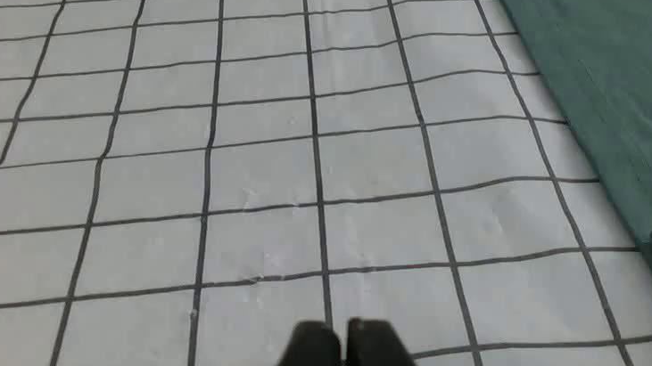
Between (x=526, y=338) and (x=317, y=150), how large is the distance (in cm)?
13.2

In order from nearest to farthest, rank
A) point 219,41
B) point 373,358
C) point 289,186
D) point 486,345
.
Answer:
point 373,358 → point 486,345 → point 289,186 → point 219,41

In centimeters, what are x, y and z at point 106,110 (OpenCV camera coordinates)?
(-10.8, -3.6, 39.6)

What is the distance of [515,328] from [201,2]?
0.290 m

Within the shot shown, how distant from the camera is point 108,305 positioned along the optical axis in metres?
0.300

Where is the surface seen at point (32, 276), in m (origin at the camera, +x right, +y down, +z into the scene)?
(-0.114, 0.036, 0.314)

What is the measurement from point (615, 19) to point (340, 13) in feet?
0.486

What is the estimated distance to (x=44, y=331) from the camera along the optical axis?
0.293 meters

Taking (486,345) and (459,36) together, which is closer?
(486,345)

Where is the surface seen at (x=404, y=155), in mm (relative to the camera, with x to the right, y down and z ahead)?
(34, -12, 353)

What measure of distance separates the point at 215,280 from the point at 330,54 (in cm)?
16.4

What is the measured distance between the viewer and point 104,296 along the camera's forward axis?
0.303 m

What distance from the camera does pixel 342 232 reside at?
32.0 centimetres

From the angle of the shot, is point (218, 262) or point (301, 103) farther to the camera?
point (301, 103)

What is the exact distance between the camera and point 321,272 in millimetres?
304

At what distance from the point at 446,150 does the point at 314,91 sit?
0.262 ft

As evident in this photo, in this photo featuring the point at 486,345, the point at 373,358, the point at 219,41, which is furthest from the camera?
the point at 219,41

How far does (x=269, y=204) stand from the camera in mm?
336

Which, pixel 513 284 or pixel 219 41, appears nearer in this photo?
pixel 513 284

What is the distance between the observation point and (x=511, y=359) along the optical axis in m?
0.268

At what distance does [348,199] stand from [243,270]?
0.180ft

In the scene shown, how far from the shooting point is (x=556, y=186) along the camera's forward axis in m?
0.332

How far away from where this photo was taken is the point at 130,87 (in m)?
0.410
